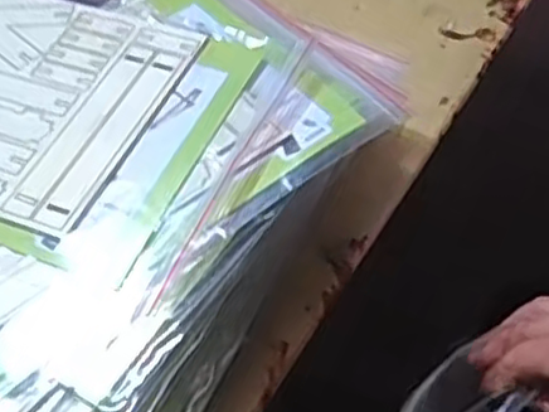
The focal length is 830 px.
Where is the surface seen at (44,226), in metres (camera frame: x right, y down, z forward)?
(-0.096, 0.008, 0.352)

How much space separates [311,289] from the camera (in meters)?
0.416

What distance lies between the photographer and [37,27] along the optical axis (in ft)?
1.398

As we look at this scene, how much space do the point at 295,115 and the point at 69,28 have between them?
0.130 m

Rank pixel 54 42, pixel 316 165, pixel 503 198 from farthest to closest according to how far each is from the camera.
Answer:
1. pixel 503 198
2. pixel 54 42
3. pixel 316 165

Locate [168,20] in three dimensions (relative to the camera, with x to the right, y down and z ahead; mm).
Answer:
(-54, -94, 421)

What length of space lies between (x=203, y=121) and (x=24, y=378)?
0.136 meters

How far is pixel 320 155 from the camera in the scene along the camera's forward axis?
368 millimetres

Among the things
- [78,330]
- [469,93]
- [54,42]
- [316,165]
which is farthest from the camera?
[469,93]

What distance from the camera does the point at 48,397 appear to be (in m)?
0.322

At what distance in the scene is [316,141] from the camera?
1.222 ft

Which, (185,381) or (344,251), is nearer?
(185,381)

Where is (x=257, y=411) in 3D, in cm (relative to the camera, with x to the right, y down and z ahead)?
(-0.8, 9.4, 38.6)

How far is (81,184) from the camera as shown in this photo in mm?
362

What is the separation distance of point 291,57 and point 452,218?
0.509m

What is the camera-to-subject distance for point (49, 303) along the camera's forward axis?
0.335m

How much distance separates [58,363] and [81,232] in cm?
5.4

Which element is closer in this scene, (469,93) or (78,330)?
(78,330)

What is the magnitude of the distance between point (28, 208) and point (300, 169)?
0.117 meters

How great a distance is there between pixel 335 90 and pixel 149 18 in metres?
0.105

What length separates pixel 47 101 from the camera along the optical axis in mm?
395

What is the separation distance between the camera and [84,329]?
13.09 inches

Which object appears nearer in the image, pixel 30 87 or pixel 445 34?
pixel 30 87
